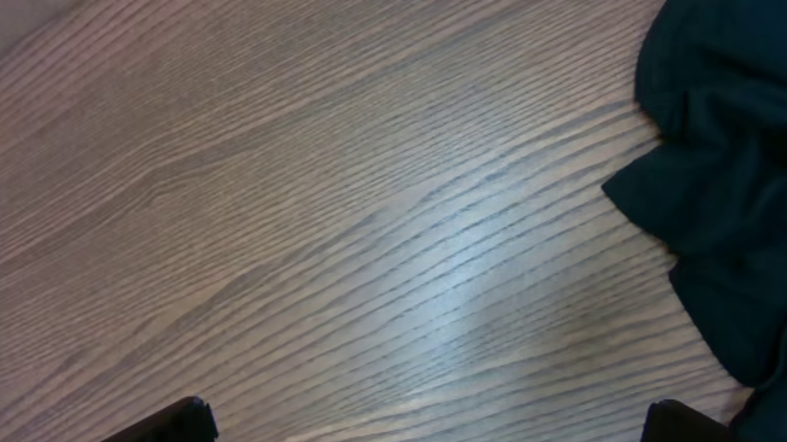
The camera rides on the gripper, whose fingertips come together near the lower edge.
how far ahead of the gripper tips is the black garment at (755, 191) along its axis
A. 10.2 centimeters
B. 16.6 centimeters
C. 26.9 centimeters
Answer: B
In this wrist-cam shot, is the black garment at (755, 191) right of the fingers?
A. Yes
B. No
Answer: A
